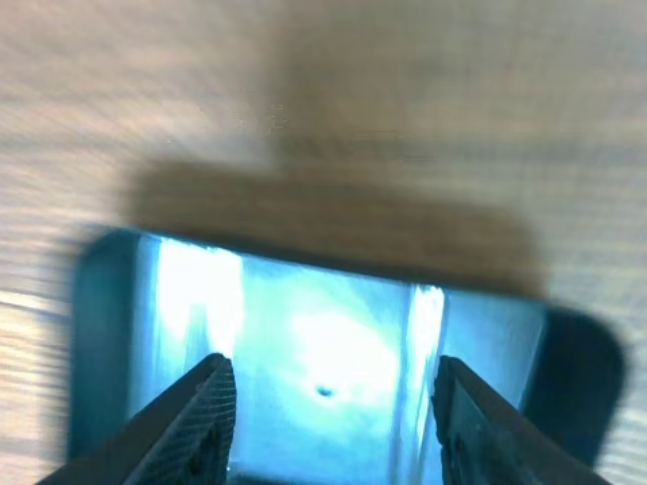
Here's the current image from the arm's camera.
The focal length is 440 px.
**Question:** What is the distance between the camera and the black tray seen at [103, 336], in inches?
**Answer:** 6.6 inches

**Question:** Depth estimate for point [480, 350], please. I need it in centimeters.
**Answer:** 17.5 centimeters

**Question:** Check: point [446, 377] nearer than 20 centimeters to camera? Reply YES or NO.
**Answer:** YES

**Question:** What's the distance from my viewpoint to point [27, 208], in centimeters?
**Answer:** 18.3 centimeters

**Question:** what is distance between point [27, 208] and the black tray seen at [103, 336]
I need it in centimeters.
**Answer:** 6.4 centimeters

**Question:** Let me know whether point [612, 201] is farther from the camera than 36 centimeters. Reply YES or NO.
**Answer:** NO

